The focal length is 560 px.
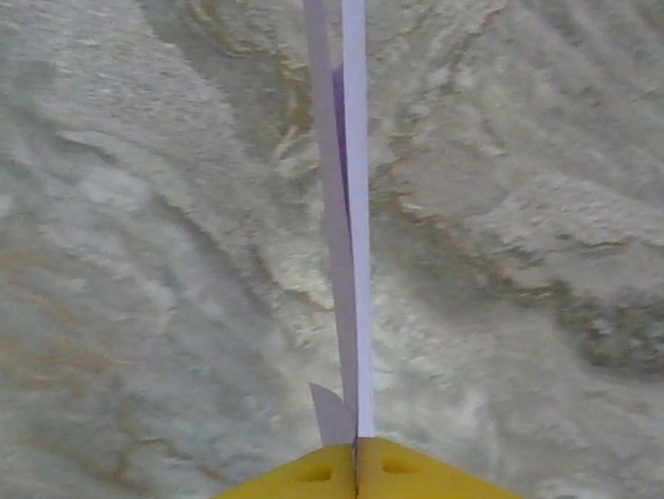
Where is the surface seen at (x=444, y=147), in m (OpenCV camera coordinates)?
(0.054, -0.049, 0.269)

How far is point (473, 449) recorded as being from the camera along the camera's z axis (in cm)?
23.8

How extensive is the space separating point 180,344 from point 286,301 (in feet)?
0.143

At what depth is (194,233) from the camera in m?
0.216

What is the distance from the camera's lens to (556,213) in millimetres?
286

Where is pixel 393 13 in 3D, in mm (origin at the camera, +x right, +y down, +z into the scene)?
(30, -116, 276)

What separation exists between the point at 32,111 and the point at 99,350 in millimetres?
89

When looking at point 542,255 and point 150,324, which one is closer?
point 150,324

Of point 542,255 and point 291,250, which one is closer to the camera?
point 291,250

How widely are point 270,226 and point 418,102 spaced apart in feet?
0.327

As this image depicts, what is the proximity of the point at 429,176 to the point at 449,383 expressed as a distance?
0.311 ft

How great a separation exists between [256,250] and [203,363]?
4.8 centimetres

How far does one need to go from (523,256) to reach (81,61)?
211 millimetres

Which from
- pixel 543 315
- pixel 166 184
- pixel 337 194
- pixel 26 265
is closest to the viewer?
pixel 26 265

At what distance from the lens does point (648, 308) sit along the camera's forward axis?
0.296 metres

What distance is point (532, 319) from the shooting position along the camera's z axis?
265 mm

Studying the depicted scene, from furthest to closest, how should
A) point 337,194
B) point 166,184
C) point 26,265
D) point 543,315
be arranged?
point 543,315
point 337,194
point 166,184
point 26,265

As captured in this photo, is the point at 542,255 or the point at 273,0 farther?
the point at 542,255

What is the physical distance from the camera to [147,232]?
209 mm

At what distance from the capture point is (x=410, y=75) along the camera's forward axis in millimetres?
271

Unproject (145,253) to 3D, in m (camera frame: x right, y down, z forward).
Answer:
(-0.068, 0.002, 0.207)

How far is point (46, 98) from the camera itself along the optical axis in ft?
0.680

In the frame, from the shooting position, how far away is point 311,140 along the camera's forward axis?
0.244 m
